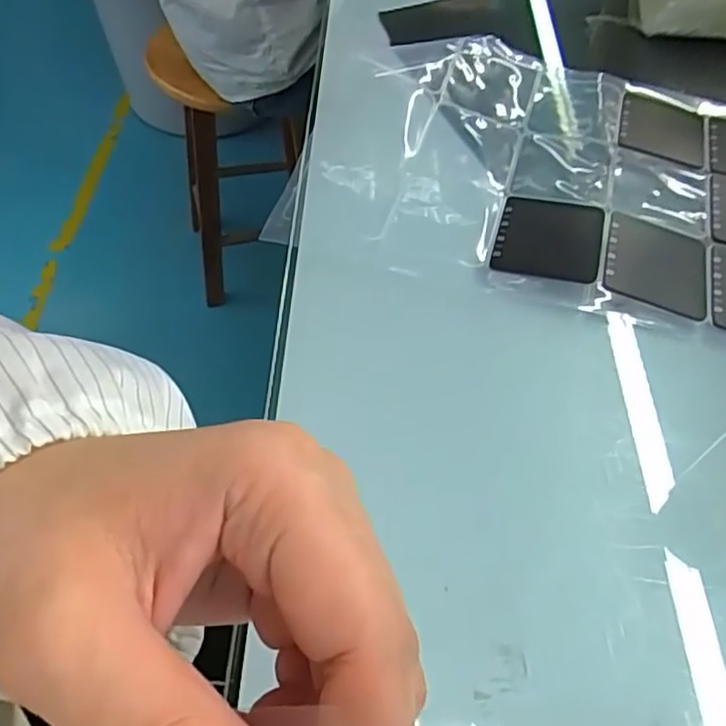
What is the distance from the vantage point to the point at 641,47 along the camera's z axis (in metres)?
0.462

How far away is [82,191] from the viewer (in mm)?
1735

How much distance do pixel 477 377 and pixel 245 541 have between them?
0.752 ft

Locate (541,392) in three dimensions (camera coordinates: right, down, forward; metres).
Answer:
(0.092, 0.015, 0.333)

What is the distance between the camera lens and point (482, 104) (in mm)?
380

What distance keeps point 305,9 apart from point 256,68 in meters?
0.098

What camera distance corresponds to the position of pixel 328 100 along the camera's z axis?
0.381m

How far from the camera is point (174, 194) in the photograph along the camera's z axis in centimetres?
170.2

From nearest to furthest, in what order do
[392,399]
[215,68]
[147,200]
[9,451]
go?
[9,451] < [392,399] < [215,68] < [147,200]

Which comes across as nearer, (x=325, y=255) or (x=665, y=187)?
(x=325, y=255)

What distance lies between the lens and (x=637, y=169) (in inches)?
14.01

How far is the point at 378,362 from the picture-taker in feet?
1.093

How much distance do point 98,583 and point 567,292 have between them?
0.244 m

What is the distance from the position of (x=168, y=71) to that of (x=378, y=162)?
0.707 meters

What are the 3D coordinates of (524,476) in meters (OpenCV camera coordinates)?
(0.089, 0.062, 0.356)

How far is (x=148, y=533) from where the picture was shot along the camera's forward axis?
0.124 metres

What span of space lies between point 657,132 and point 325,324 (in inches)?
10.14

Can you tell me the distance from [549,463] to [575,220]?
129mm

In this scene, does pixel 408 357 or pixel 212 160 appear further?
pixel 212 160

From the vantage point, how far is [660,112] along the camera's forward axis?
0.407 meters

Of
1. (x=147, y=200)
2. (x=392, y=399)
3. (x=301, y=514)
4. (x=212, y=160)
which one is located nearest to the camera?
(x=301, y=514)

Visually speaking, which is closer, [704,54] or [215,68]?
[704,54]

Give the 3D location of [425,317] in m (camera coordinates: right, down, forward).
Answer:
(0.031, -0.022, 0.318)
